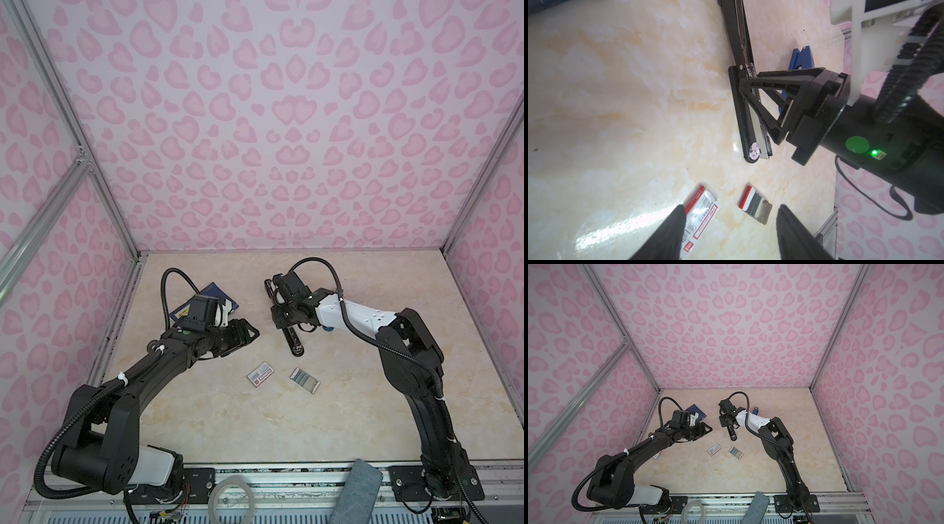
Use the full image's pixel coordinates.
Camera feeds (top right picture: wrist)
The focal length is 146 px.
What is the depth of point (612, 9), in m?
0.129
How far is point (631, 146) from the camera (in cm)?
14.3
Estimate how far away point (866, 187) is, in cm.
60.4
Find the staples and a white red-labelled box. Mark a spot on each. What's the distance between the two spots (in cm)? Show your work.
Staples: pixel (760, 206), depth ≈ 27.1 cm
White red-labelled box: pixel (701, 214), depth ≈ 18.5 cm
Offset across the image ≈ 9.7 cm
Depth offset = 27.1 - 18.5 = 8.6 cm
Straight-line distance = sqrt(offset across the image^2 + depth offset^2) = sqrt(9.7^2 + 8.6^2) = 13.0 cm
